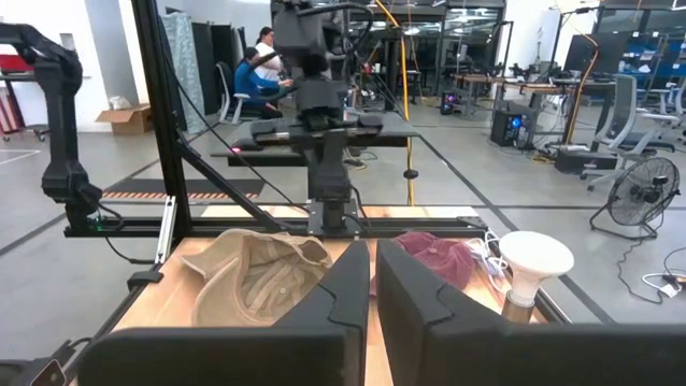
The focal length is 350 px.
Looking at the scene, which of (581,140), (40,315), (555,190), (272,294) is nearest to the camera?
(272,294)

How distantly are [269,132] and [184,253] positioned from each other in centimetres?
42.6

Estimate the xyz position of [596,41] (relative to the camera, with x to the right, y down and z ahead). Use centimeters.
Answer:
(273.5, -163.7, 376.0)

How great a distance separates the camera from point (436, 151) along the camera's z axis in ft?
15.417

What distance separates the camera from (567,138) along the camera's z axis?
4.314 m

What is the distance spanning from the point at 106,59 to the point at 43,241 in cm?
348.9

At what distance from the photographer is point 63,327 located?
1.650 m

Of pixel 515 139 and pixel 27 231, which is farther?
pixel 515 139

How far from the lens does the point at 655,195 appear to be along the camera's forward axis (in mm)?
2566

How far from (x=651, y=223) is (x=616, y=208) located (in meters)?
0.382

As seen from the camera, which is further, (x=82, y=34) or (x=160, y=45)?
(x=82, y=34)

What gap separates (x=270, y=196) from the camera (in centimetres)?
315.8

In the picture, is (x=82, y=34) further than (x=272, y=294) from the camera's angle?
Yes

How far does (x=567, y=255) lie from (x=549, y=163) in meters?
4.427

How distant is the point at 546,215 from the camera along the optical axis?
296.1 centimetres

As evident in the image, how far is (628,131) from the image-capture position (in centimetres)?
317.1

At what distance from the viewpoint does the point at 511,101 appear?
16.492 ft

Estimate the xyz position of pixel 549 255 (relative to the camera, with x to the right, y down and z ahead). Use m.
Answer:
(0.282, 0.085, 0.474)

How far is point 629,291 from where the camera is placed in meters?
2.013

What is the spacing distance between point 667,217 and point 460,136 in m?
2.929

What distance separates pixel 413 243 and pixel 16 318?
2083 millimetres

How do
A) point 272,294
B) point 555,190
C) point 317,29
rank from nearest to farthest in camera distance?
point 317,29, point 272,294, point 555,190

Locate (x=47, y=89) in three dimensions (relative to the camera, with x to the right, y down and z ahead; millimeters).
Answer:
(-595, -208, 690)
